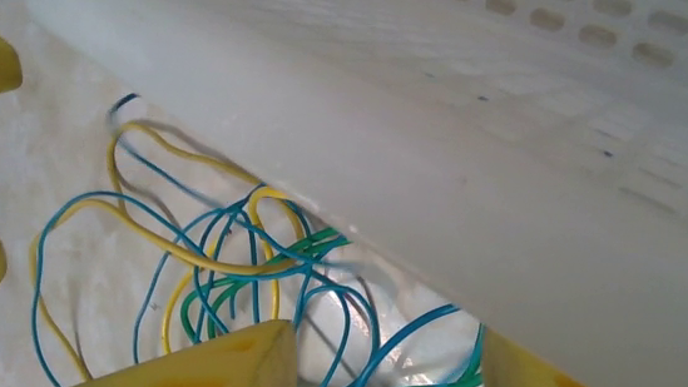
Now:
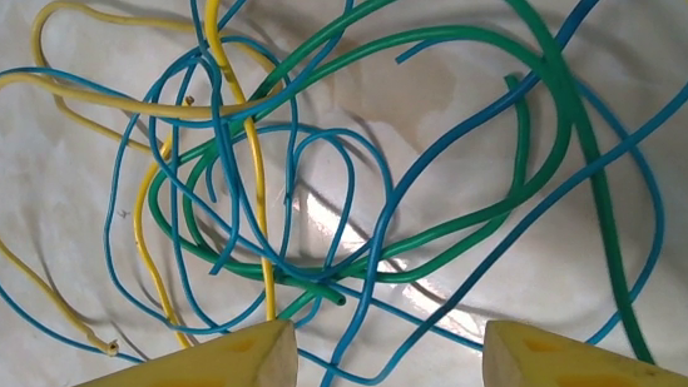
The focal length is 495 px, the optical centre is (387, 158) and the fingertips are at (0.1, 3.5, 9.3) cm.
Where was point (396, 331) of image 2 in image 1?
out of view
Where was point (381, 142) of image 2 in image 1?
[376, 303]
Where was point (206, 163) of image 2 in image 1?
[232, 291]
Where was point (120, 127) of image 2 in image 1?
[167, 236]
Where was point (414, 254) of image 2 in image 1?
out of view
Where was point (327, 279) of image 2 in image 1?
out of view
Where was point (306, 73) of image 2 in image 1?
[324, 243]
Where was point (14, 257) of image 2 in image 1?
[51, 320]
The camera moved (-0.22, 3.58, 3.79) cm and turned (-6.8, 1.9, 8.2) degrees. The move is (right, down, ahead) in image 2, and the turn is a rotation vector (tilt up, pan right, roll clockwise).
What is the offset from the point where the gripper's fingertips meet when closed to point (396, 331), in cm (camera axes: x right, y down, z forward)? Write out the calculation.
In image 1: out of view, so can't triangulate
Depth by eye ≈ 14.8 cm
Right of the camera = (x - centre x) × depth / focal length = (396 - 387) × 14.8 / 495 = 0.3 cm
Down from the camera = (y - centre y) × depth / focal length = (331 - 158) × 14.8 / 495 = 5.2 cm
From the fingertips = (right, down, depth) - fingertips = (0.3, 5.2, 14.8) - (0.1, 3.5, 9.3) = (0.2, 1.7, 5.5) cm
Between the fingers? no
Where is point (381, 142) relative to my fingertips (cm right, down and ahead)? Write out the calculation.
In image 1: (376, 303)
Lens distortion: small
With the camera's turn undone = (376, 303) rotated by (6.8, -1.9, -8.2) degrees = (376, 243)
Parallax in y = 243 - 142 = 101 px
Pixels from centre = 243 - 158 = 85 px
Depth = (focal length × move down - pixels from centre × move ahead) / parallax = (495 × 3.58 - 85 × 3.79) / 101 = (1772.1 - 322.15) / 101 = 1449.95 / 101 = 14.4 cm
Right of the camera = (x - centre x) × depth / focal length = (381 - 387) × 14.4 / 495 = -0.2 cm
Down from the camera = (y - centre y) × depth / focal length = (142 - 158) × 14.4 / 495 = -0.5 cm
From the fingertips = (right, down, depth) - fingertips = (-0.2, -0.5, 14.4) - (0.1, 3.5, 9.3) = (-0.3, -4.0, 5.1) cm
Between the fingers? no
